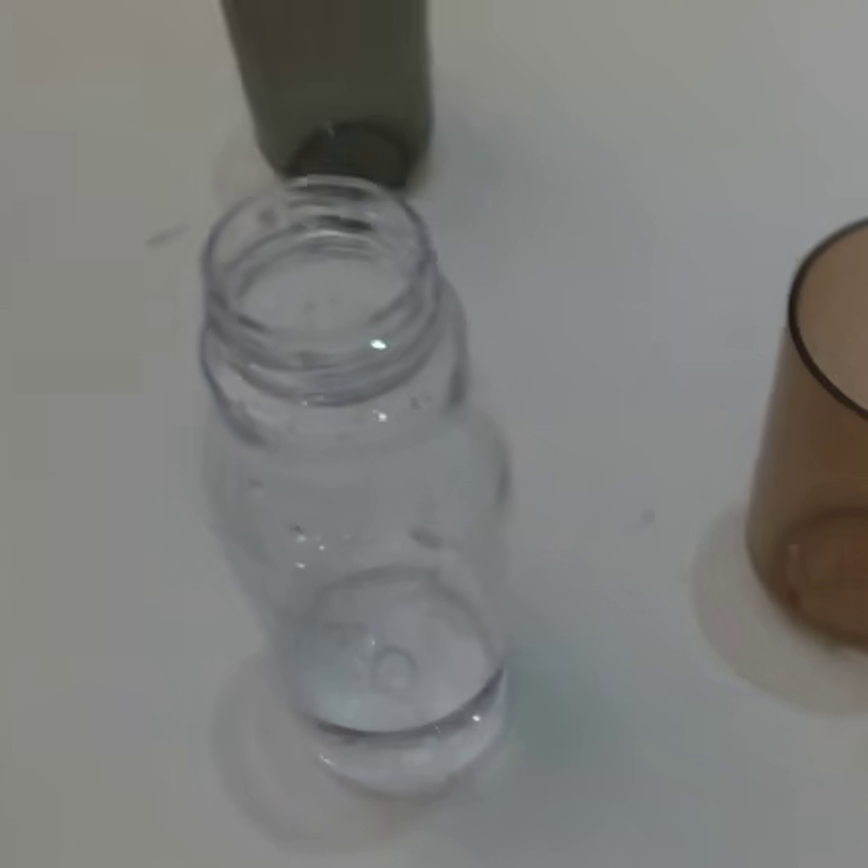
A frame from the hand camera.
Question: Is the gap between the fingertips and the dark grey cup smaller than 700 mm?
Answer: Yes.

